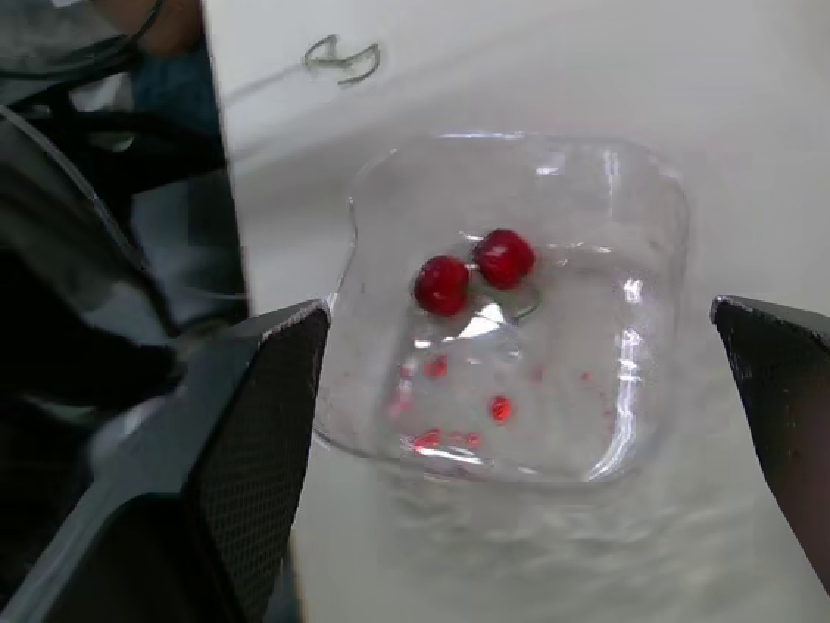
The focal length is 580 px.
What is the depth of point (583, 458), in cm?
25.2
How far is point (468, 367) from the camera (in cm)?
28.3
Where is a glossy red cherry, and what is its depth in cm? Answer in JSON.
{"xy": [439, 290], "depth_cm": 29.2}
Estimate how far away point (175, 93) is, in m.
0.865
